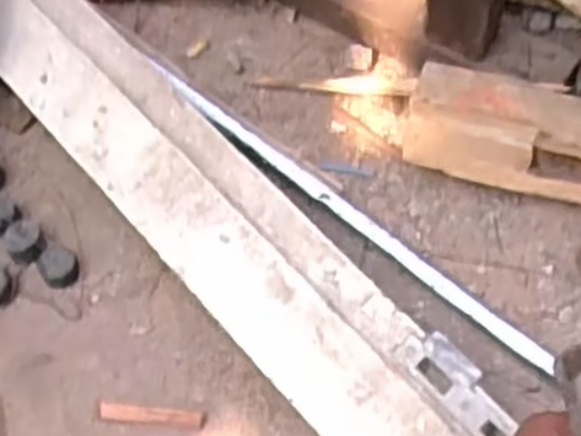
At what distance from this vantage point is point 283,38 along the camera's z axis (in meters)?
0.986

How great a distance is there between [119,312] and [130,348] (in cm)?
3.8

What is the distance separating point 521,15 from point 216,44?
0.324m

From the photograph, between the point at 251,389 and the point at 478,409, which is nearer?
the point at 478,409

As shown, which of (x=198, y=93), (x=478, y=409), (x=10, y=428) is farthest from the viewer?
(x=198, y=93)

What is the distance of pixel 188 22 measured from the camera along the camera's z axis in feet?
3.310

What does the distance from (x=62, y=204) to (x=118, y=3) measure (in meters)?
0.253

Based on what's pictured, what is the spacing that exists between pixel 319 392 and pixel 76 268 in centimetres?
27.9

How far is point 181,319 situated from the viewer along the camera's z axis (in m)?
0.842

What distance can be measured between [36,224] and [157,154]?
13.9 centimetres

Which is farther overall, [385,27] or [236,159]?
[385,27]

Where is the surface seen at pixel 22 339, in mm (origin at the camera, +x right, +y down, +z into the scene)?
(-245, 111, 836)

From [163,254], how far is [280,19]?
0.328m

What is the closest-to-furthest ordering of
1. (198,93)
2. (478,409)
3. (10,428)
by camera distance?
(478,409) < (10,428) < (198,93)

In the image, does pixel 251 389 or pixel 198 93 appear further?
pixel 198 93

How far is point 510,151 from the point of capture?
83.7 centimetres

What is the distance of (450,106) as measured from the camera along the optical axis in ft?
2.703

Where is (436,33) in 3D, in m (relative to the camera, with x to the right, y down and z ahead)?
(0.141, -0.178, 0.880)

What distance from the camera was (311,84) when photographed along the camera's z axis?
0.953 meters

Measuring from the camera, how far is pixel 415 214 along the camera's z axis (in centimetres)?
86.9

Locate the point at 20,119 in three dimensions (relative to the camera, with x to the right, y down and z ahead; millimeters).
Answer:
(-278, -101, 941)

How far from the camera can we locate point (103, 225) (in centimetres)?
89.2

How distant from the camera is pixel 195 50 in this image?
985mm
